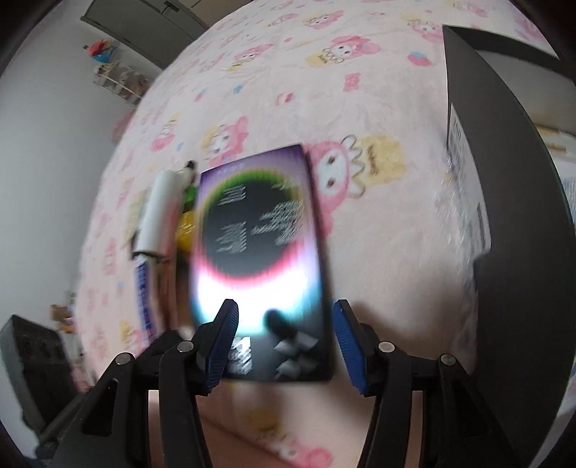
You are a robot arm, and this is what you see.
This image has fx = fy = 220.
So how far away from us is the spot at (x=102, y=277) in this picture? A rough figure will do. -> Approximately 397mm
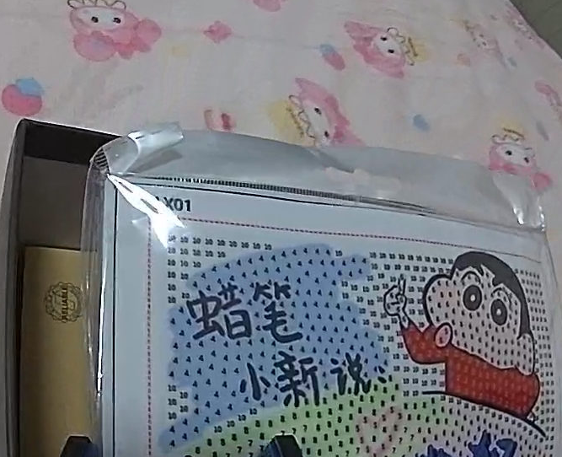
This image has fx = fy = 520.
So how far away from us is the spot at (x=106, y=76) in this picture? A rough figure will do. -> Approximately 322mm
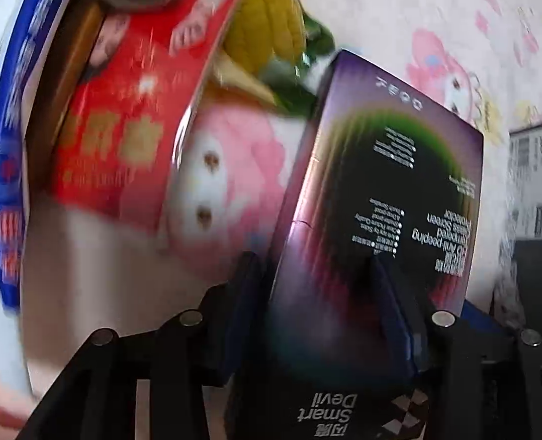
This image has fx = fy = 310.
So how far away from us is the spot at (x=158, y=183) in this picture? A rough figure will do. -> Approximately 82mm
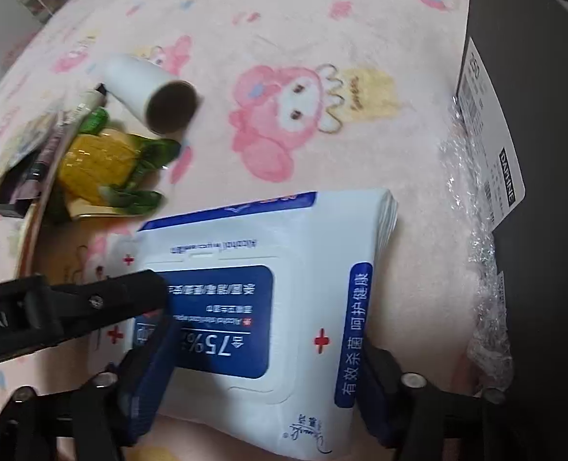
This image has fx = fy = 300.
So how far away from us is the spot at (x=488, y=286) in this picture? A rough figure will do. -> Approximately 103mm
